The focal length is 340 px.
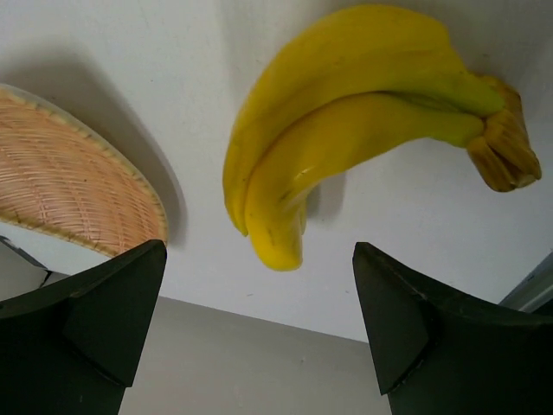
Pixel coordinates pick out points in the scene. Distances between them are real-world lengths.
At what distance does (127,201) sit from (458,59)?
27.3cm

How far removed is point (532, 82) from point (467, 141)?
44 millimetres

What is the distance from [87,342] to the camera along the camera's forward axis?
8.9 cm

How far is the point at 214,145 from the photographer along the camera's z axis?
23.4cm

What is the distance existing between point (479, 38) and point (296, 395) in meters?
0.537

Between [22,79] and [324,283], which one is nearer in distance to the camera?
[22,79]

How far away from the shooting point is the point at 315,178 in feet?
0.464

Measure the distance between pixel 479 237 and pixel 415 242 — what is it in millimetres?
43

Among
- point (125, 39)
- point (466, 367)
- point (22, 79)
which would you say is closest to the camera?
point (466, 367)

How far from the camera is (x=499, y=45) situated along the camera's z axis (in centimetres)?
14.3

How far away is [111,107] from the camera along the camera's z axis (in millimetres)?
229

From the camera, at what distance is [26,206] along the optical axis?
33.2 cm

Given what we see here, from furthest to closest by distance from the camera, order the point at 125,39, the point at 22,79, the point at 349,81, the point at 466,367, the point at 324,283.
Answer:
the point at 324,283
the point at 22,79
the point at 125,39
the point at 349,81
the point at 466,367

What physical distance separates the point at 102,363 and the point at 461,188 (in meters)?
0.208

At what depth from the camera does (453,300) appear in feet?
0.270

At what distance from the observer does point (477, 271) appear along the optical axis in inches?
10.85

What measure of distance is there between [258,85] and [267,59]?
41 mm

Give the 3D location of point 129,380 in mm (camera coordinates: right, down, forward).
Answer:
(-51, 60, 115)

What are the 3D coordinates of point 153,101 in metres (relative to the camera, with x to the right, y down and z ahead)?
(-0.078, -0.068, 0.215)

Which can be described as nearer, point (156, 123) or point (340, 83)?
point (340, 83)

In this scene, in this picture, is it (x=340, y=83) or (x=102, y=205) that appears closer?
(x=340, y=83)

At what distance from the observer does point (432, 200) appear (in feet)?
0.735

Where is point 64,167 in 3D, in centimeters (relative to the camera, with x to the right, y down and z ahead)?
(-18.6, -3.5, 29.2)
